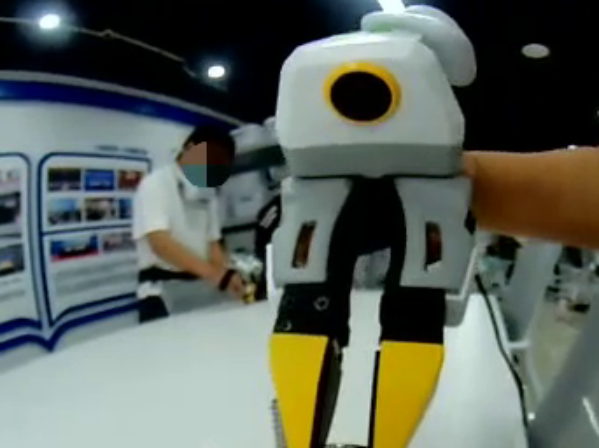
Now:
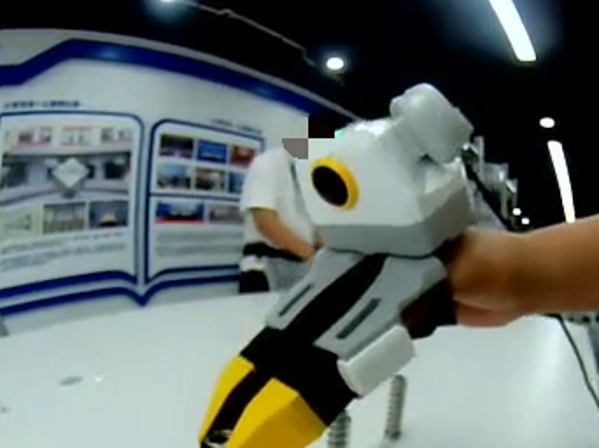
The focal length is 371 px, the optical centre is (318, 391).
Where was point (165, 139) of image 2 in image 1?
[52, 173]
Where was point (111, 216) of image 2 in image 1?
[7, 262]
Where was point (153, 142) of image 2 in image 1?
[41, 178]
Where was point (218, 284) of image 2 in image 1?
[118, 316]
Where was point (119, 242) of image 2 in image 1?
[19, 288]
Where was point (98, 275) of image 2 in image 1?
[3, 326]
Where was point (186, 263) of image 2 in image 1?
[85, 299]
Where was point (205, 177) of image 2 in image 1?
[95, 207]
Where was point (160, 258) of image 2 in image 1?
[60, 298]
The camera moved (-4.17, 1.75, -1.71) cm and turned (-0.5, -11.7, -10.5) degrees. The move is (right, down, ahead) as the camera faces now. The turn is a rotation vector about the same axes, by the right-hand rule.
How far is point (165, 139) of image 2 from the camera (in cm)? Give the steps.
In image 1: (52, 173)
Lens distortion: too large to triangulate
Depth by eye ≈ 182.4 cm
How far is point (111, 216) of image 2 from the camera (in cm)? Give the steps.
In image 1: (7, 262)
Lens distortion: too large to triangulate
Depth by eye ≈ 177.4 cm
